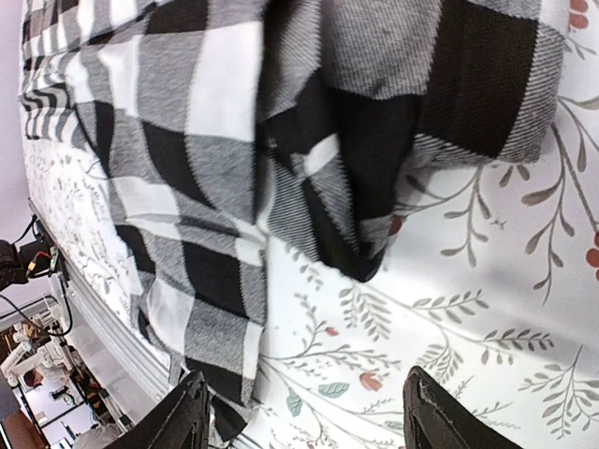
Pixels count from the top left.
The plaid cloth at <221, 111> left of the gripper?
Yes.
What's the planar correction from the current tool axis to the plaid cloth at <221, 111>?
27 millimeters left, then 78 millimeters up.
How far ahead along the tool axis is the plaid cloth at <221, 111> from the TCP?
About 40 millimeters.
